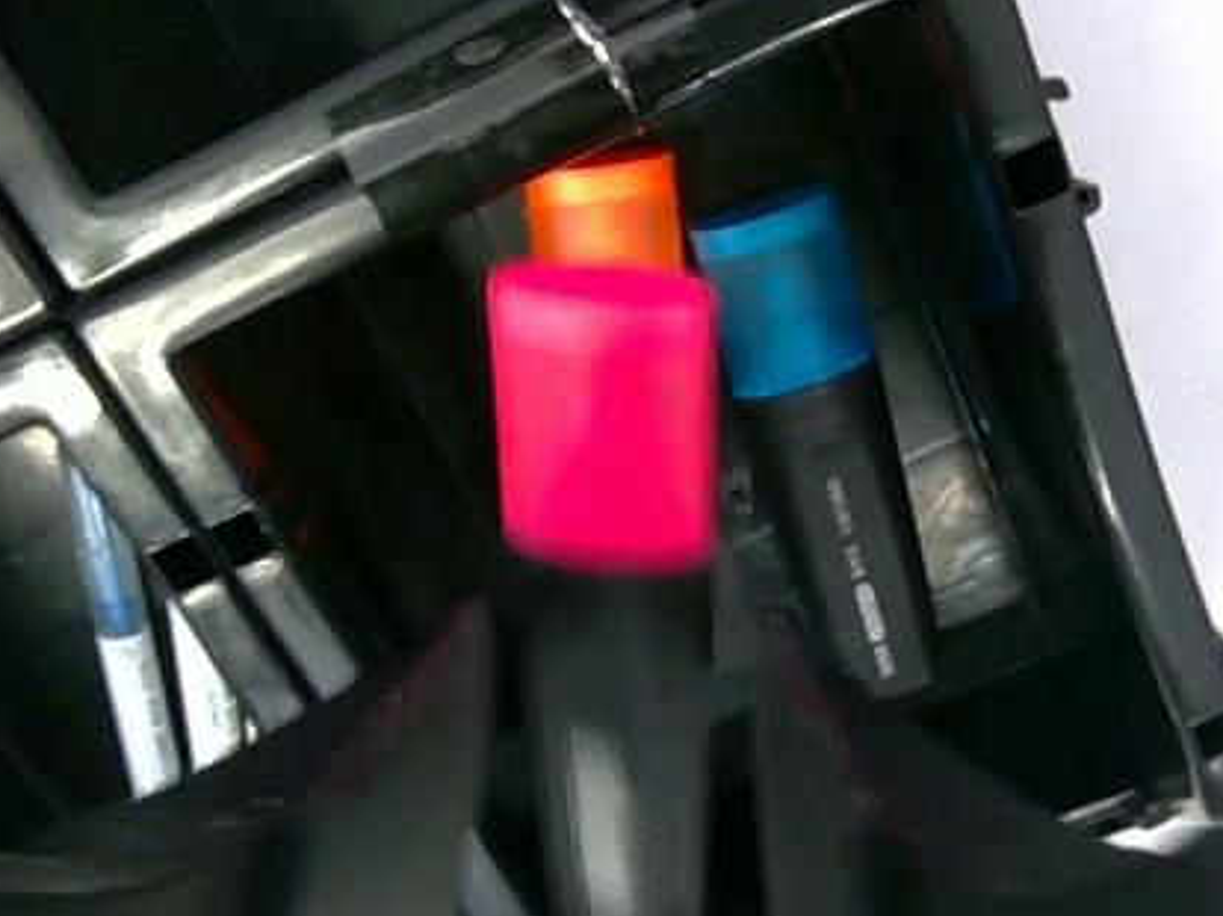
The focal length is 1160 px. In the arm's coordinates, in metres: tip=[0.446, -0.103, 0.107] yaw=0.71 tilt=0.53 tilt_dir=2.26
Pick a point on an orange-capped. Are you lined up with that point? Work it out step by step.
Orange-capped: pixel (604, 211)
Going straight down, the gripper lands at: (622, 574)
Error right in the picture ~ -0.004 m
Error up in the picture ~ 0.047 m
Picture right, in the arm's axes = (cos(yaw), sin(yaw)) = (cos(0.71), sin(0.71)) = (0.758, 0.652)
Picture up, in the arm's axes = (-sin(yaw), cos(yaw)) = (-0.652, 0.758)
Move = error right * picture right + error up * picture up = -0.004 * (0.758, 0.652) + 0.047 * (-0.652, 0.758) = (-0.034, 0.033) m
New position = tip + move = (0.446, -0.103) + (-0.034, 0.033) = (0.412, -0.070) m
Length of the move = sqrt((-0.034)**2 + 0.033**2) = 0.047 m
Lined up (within 0.02 m)? 0.047 >= 0.02, so no
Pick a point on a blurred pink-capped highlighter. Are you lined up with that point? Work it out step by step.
Blurred pink-capped highlighter: pixel (604, 415)
Going straight down, the gripper lands at: (622, 574)
Error right in the picture ~ -0.002 m
Error up in the picture ~ 0.023 m
Picture right, in the arm's axes = (cos(yaw), sin(yaw)) = (cos(0.71), sin(0.71)) = (0.758, 0.652)
Picture up, in the arm's axes = (-sin(yaw), cos(yaw)) = (-0.652, 0.758)
Move = error right * picture right + error up * picture up = -0.002 * (0.758, 0.652) + 0.023 * (-0.652, 0.758) = (-0.017, 0.016) m
New position = tip + move = (0.446, -0.103) + (-0.017, 0.016) = (0.429, -0.087) m
Length of the move = sqrt((-0.017)**2 + 0.016**2) = 0.023 m
Lined up (within 0.02 m)? 0.023 >= 0.02, so no
